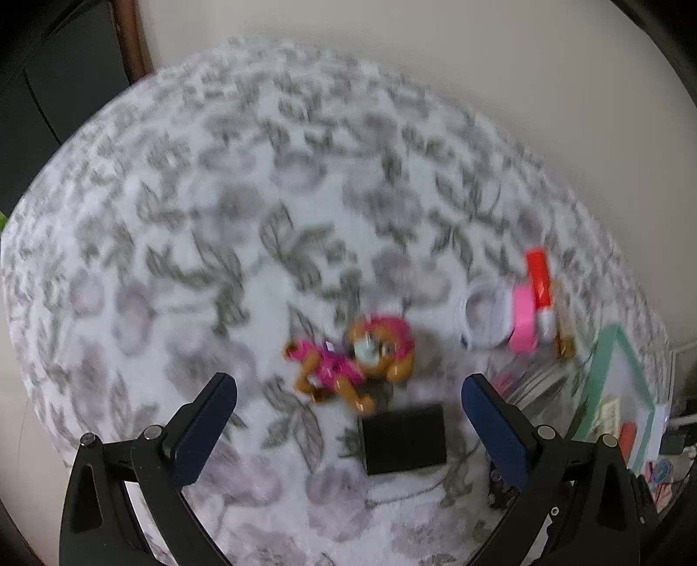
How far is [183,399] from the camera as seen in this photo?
0.15 metres

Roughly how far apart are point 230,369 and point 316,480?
92 mm

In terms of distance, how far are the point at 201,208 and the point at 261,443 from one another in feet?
0.62

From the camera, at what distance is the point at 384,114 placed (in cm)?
26.2

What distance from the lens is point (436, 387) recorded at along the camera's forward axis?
0.17 m

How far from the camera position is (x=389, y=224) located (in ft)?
0.69

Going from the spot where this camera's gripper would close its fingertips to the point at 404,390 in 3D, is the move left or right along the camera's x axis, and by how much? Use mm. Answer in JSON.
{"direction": "right", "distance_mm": 39}

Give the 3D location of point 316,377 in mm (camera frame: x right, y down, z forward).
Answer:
(-18, 47, 154)

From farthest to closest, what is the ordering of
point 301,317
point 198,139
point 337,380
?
point 198,139 → point 301,317 → point 337,380

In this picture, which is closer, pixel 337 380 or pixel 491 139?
pixel 337 380

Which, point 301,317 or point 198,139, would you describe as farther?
point 198,139

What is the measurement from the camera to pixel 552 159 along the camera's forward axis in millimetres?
288

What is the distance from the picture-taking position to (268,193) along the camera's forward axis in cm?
20.5

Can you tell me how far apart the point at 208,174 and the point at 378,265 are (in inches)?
6.99

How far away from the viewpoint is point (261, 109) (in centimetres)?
24.4

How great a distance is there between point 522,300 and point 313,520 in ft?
0.69

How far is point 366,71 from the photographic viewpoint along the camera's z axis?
0.30 m

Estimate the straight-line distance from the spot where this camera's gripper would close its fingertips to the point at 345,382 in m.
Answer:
0.02

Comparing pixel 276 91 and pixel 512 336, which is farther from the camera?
pixel 276 91

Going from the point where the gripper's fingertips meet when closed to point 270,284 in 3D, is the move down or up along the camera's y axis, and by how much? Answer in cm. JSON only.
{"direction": "up", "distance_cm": 4.5}

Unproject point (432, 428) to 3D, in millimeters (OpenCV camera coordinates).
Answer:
(50, 76, 139)

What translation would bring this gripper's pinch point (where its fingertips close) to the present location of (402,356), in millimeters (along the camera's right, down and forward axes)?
(32, -2, 17)

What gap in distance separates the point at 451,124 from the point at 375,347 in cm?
31.0

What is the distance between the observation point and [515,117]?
281mm

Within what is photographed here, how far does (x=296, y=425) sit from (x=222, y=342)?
7.4 cm

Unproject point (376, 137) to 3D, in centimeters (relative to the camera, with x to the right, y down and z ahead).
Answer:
(3.1, -17.1, 24.5)

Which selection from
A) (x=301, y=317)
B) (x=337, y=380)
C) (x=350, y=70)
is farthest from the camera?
(x=350, y=70)
